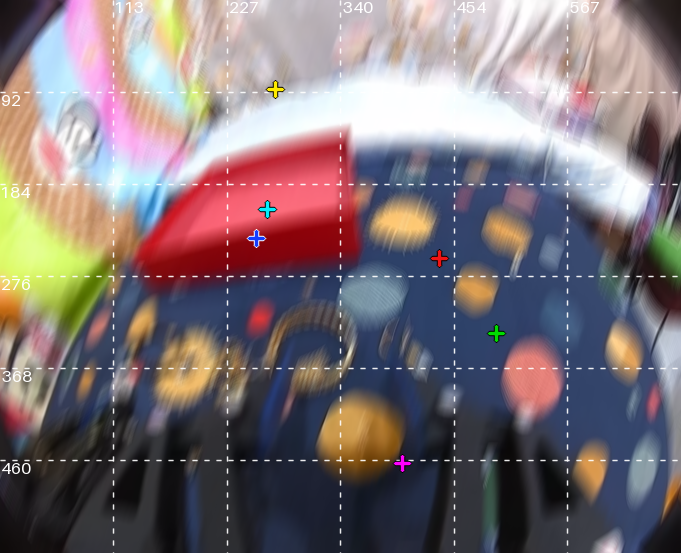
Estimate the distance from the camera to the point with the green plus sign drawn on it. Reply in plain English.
It's about 15.6 cm away.
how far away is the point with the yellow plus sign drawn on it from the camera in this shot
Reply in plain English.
I'd estimate 90.1 cm.
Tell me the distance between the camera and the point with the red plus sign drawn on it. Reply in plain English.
About 21.1 cm from the camera.
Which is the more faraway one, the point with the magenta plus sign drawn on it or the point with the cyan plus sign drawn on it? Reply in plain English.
The point with the cyan plus sign drawn on it is further away.
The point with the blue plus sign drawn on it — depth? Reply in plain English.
Close to 20.1 cm.
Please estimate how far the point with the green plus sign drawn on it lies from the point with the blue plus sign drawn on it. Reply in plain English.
Around 19.3 cm.
